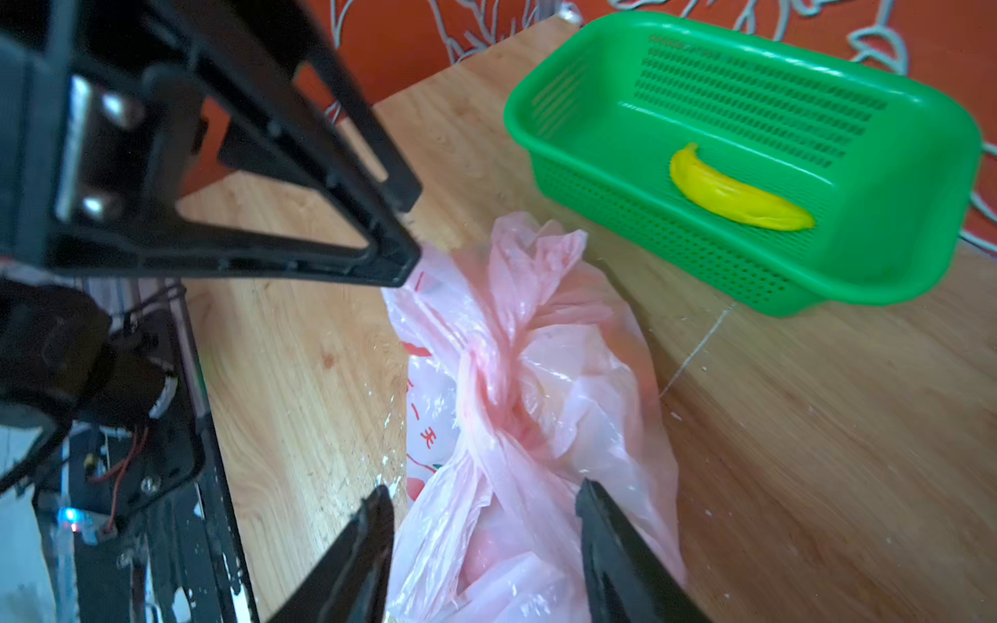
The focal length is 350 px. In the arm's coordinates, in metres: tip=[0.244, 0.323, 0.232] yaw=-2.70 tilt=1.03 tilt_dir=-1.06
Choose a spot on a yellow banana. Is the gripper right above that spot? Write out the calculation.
Yellow banana: at (714, 191)
Where the gripper would land: (499, 512)
Gap right in the image ≈ 0.229 m
Gap up in the image ≈ 0.282 m
Image right, in the arm's axes = (cos(yaw), sin(yaw)) = (cos(-2.70), sin(-2.70)) = (-0.904, -0.427)
Image up, in the arm's axes = (-sin(yaw), cos(yaw)) = (0.427, -0.904)
Move = gap right · image right + gap up · image up = 0.229 · (-0.904, -0.427) + 0.282 · (0.427, -0.904) = (-0.087, -0.353) m
Goal = tip + move = (0.244, 0.323) + (-0.087, -0.353) = (0.157, -0.030) m
Length of the move = √((-0.087)² + (-0.353)²) = 0.364 m
Lined up (within 0.02 m)? 0.364 ≥ 0.02, so no
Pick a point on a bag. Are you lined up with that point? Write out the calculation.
Bag: at (535, 409)
Where the gripper would land: (499, 512)
Gap right in the image ≈ 0.018 m
Gap up in the image ≈ 0.043 m
Image right, in the arm's axes = (cos(yaw), sin(yaw)) = (cos(-2.70), sin(-2.70)) = (-0.904, -0.427)
Image up, in the arm's axes = (-sin(yaw), cos(yaw)) = (0.427, -0.904)
Move = gap right · image right + gap up · image up = 0.018 · (-0.904, -0.427) + 0.043 · (0.427, -0.904) = (0.002, -0.047) m
Goal = tip + move = (0.244, 0.323) + (0.002, -0.047) = (0.246, 0.276) m
Length of the move = √(0.002² + (-0.047)²) = 0.047 m
Lined up (within 0.02 m)? 0.047 ≥ 0.02, so no
